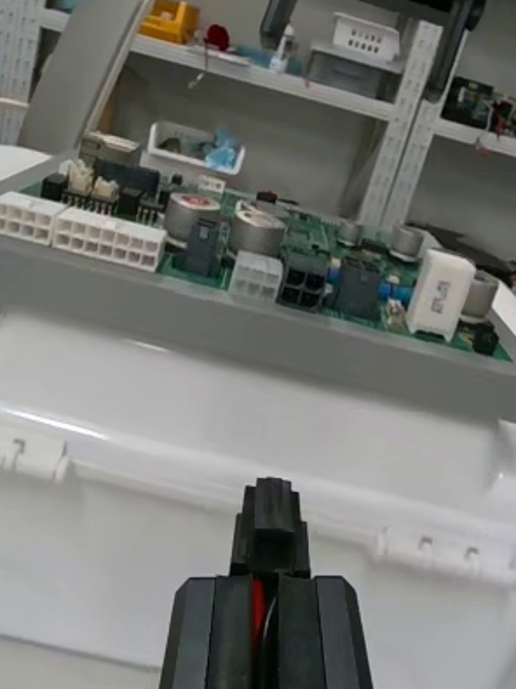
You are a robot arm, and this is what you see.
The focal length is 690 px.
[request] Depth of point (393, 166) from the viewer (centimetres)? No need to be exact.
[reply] 269 centimetres.
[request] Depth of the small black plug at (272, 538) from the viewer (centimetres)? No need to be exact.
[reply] 12 centimetres.
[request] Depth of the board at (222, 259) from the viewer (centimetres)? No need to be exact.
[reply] 23 centimetres.
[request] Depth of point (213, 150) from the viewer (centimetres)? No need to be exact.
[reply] 270 centimetres.
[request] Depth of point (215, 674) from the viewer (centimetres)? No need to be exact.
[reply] 10 centimetres.
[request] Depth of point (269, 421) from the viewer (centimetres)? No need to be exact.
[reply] 22 centimetres.
